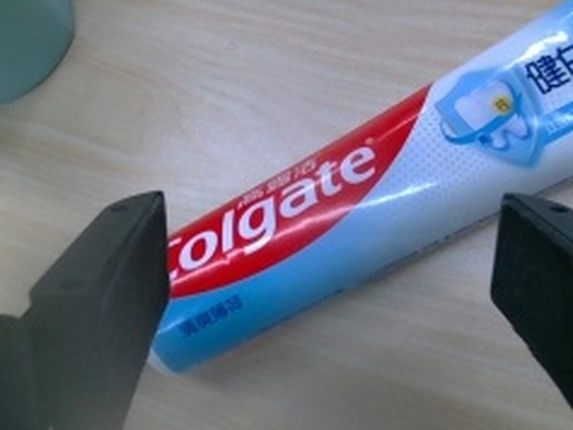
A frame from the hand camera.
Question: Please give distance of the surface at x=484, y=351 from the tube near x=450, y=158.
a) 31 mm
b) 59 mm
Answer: b)

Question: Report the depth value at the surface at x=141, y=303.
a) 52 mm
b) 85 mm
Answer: b)

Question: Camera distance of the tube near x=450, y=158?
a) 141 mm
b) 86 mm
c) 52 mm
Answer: a)

